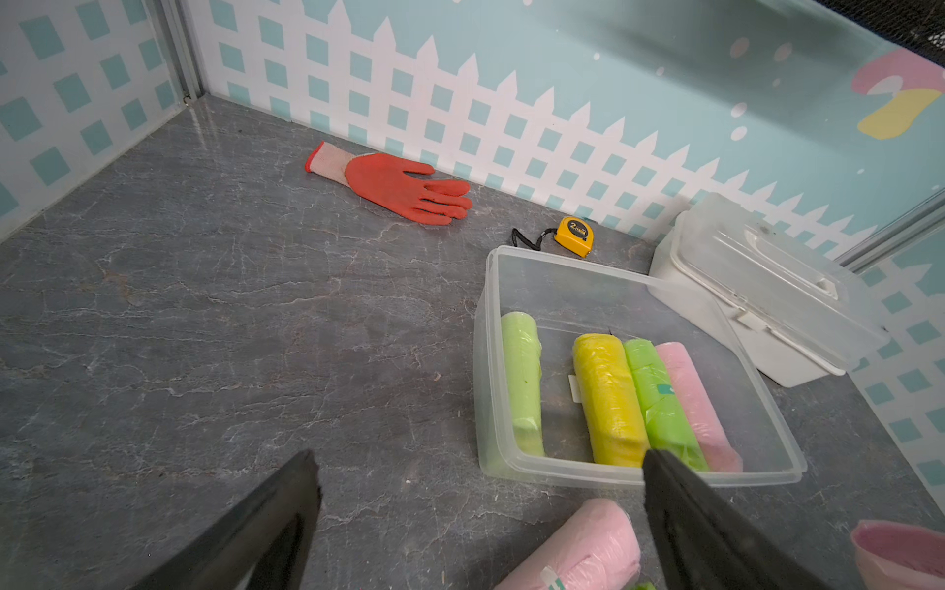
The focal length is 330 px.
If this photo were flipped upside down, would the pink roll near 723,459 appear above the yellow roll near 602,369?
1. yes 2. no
1

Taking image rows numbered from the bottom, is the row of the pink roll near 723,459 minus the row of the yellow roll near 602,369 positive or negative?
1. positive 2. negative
2

